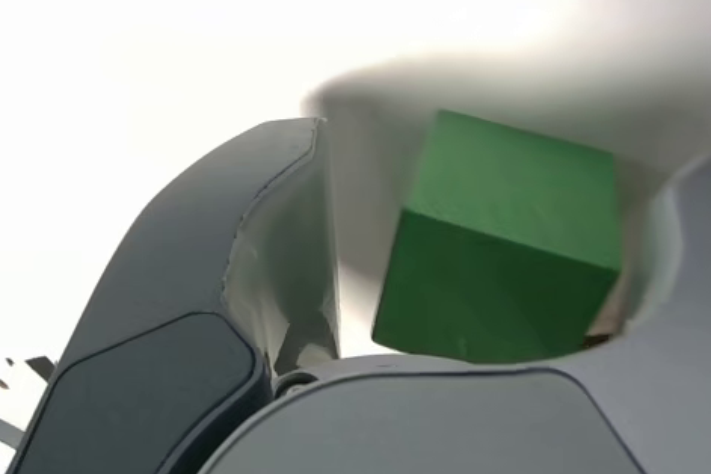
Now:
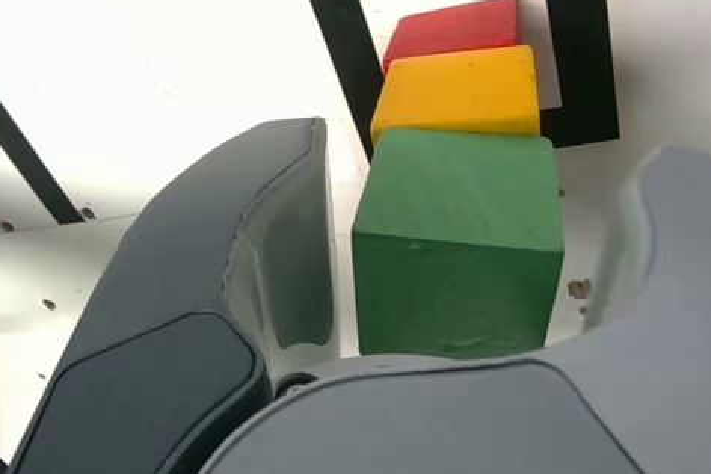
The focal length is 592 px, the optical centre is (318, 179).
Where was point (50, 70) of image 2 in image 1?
hidden
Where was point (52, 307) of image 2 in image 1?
out of view
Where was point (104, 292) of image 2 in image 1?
on the gripper
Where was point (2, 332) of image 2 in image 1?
out of view
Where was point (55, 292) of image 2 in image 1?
out of view
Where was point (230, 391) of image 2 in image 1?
on the gripper
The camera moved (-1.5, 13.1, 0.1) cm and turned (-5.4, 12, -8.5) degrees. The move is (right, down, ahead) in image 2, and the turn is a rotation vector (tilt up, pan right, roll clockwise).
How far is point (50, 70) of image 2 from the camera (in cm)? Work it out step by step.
In image 1: hidden, so can't triangulate
Estimated depth ≈ 26.7 cm
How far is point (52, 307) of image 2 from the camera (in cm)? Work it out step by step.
In image 1: out of view, so can't triangulate
Estimated depth ≈ 38.7 cm
